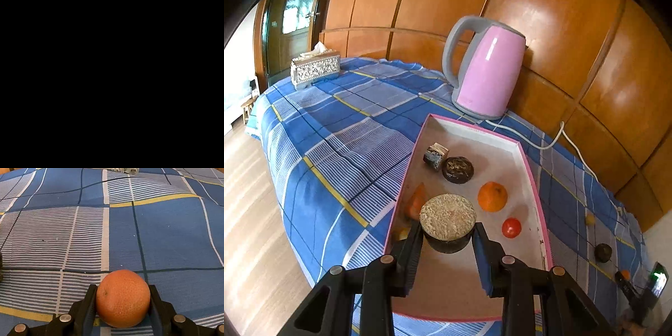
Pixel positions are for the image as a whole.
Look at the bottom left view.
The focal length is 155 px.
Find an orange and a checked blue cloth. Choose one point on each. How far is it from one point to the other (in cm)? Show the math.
Orange: pixel (123, 298), depth: about 9.1 cm
Checked blue cloth: pixel (175, 228), depth: about 18.2 cm
Difference in the image plane: about 8.6 cm
Depth difference = 18.2 - 9.1 = 9.1 cm
Distance = sqrt(difference in the image plane^2 + depth difference^2) = sqrt(8.6^2 + 9.1^2) = 12.5 cm
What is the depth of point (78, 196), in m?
0.23
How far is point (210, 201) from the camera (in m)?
0.18
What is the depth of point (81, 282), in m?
0.13
